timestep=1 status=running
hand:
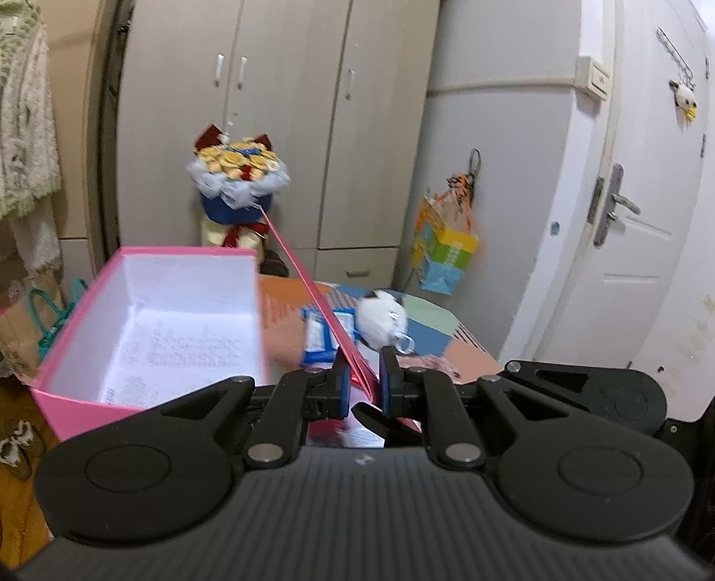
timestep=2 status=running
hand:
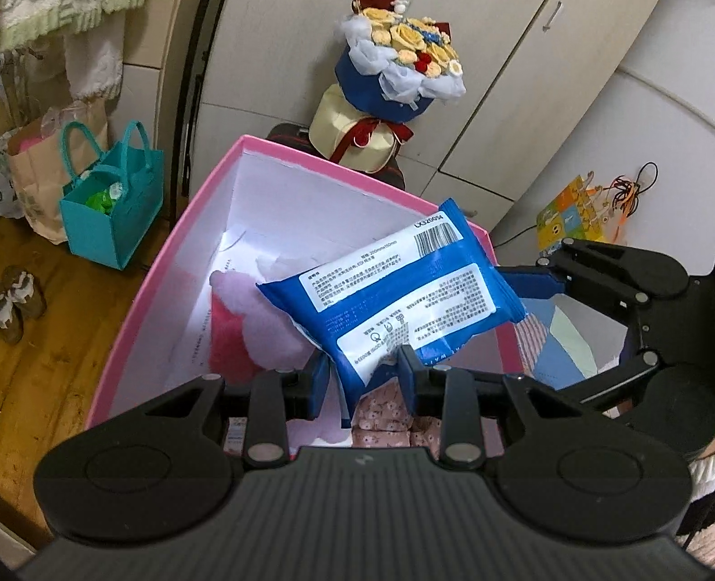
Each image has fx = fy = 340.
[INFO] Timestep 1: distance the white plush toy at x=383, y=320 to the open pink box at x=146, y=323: 34.8 cm
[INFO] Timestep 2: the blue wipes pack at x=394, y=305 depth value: 15.9 cm
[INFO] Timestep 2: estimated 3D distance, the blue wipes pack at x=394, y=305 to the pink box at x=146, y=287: 11.2 cm
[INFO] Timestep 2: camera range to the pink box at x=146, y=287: 12.0 cm
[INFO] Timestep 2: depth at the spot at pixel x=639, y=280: 13.0 cm
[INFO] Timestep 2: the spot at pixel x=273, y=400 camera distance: 8.4 cm
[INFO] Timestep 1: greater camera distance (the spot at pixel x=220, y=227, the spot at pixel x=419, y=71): the spot at pixel x=419, y=71
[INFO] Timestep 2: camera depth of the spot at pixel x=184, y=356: 20.9 cm
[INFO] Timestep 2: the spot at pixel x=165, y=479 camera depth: 4.8 cm
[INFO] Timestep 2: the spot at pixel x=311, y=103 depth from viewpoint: 75.1 cm
